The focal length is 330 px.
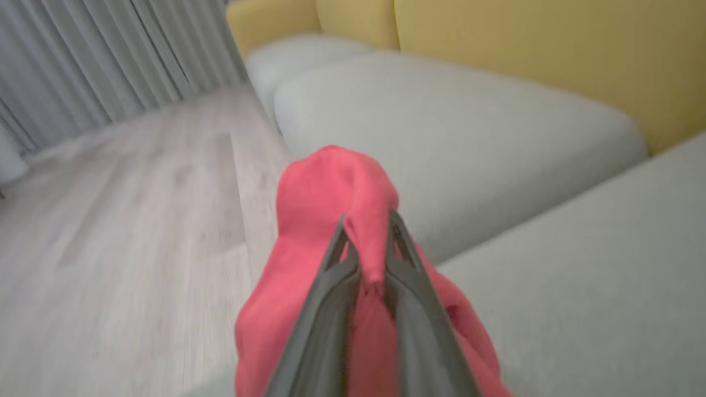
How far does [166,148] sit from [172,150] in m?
0.11

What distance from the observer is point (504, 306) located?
290 mm

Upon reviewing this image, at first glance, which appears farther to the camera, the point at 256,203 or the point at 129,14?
the point at 129,14

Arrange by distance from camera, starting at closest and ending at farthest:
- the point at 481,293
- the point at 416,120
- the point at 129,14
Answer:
the point at 481,293
the point at 416,120
the point at 129,14

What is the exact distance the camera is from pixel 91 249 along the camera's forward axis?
1293 mm

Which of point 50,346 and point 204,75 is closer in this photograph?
point 50,346

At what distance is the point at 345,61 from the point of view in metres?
1.27

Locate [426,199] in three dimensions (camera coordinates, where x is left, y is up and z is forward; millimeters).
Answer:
(-114, -1, 492)

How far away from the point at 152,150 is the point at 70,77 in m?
1.42

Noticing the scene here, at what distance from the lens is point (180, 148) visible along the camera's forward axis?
199.3cm

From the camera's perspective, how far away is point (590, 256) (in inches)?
12.05

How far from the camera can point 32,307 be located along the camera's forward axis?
3.579ft

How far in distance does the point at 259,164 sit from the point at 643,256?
146.0 cm

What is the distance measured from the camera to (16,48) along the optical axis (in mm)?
2487

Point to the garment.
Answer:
[331,196]

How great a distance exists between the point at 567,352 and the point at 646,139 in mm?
593

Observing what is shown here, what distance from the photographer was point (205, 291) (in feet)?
3.14

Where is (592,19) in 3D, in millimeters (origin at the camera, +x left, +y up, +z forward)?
(-482, 362, 607)
